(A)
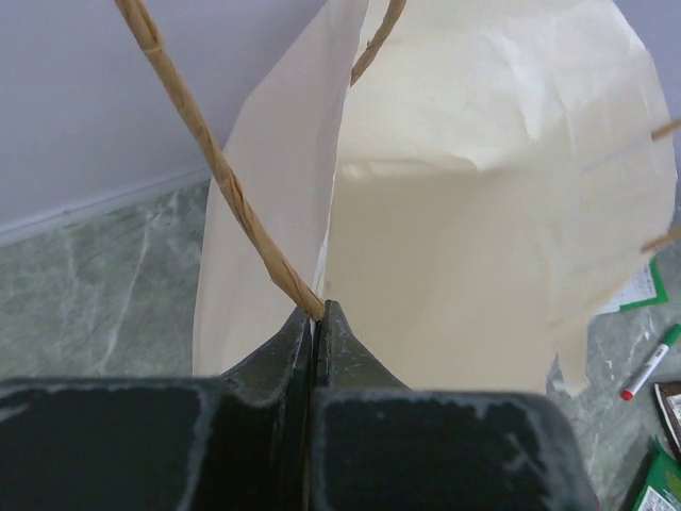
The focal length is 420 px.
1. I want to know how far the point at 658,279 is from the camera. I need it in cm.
55.7 centimeters
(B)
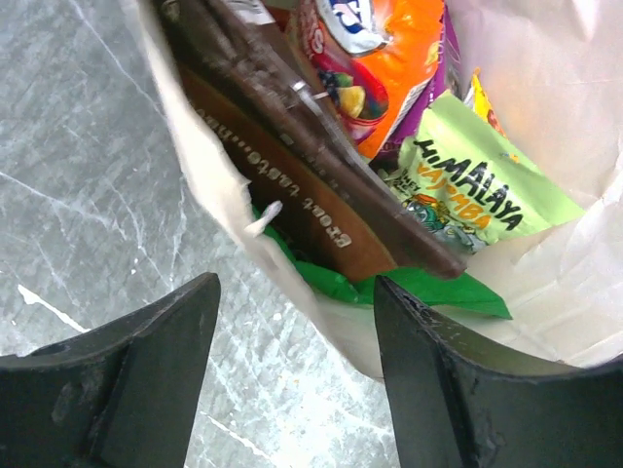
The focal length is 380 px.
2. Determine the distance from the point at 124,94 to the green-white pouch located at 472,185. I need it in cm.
33.2 centimeters
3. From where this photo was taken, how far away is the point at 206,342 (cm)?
13.5 centimeters
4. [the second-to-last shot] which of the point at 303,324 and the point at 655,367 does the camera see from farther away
the point at 655,367
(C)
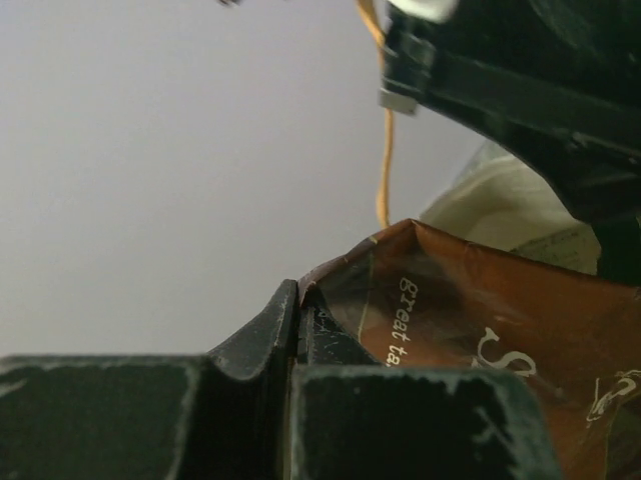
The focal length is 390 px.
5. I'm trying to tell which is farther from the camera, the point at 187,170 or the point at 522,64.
the point at 187,170
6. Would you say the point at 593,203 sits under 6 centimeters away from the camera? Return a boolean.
false
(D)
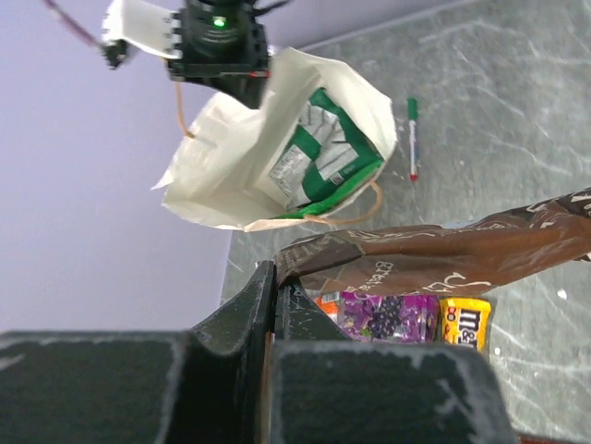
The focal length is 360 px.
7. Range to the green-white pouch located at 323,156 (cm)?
55.1 centimeters
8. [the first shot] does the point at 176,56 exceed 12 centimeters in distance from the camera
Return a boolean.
true
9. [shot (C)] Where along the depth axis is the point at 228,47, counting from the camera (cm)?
41.1 centimeters
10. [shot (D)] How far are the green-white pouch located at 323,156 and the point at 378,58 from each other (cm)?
25.8 centimeters
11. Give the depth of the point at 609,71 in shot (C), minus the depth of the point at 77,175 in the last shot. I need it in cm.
-52.5 centimeters
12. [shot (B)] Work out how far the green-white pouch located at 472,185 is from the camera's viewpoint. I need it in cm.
20.0 centimeters
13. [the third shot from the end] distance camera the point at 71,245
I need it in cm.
35.2 centimeters
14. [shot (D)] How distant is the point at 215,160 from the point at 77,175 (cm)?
28.2 centimeters
